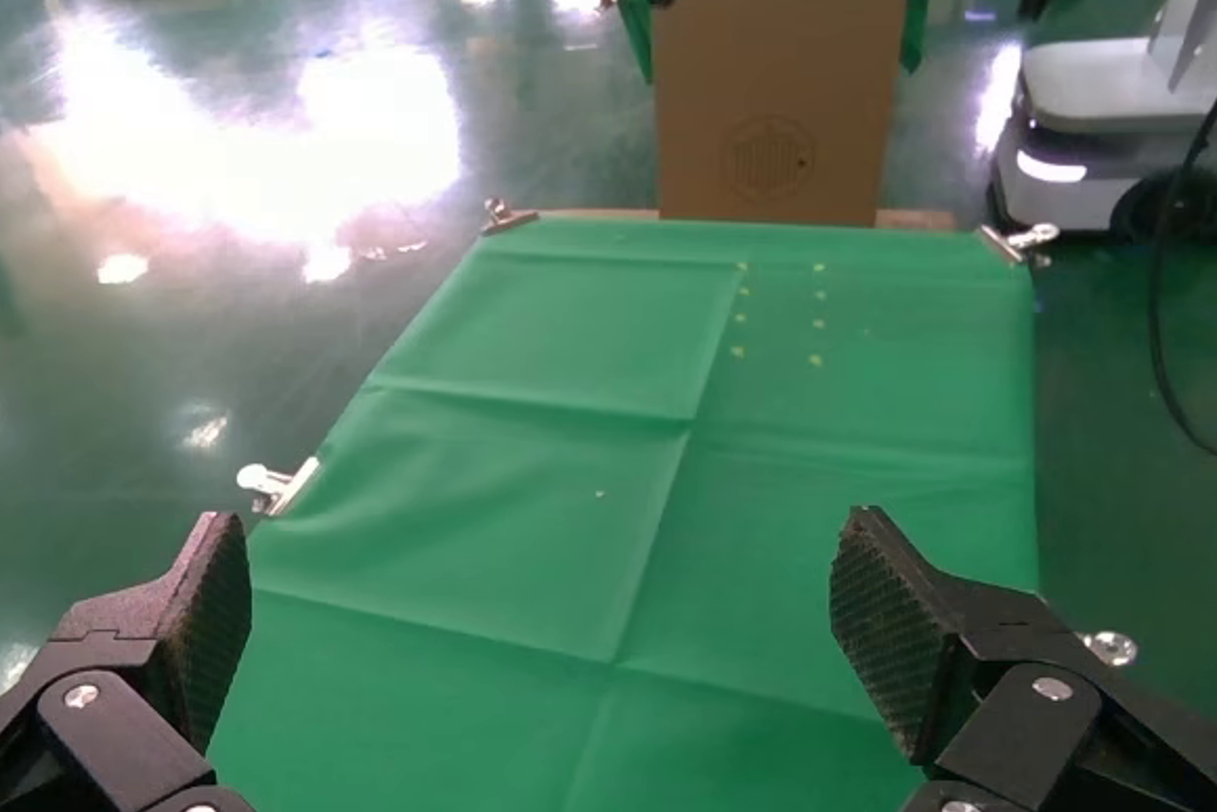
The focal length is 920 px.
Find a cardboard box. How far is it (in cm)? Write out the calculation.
Location: (771, 45)
Edges: (655, 101), (892, 101)
Size in pixels = 892 - 655 = 237 px
Real size ≈ 37.8 cm
Depth = focal length · real size / size in pixels = 920 · 37.8 / 237 = 146.7 cm
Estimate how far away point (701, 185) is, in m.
1.61
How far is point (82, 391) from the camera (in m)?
2.10
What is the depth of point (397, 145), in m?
2.91
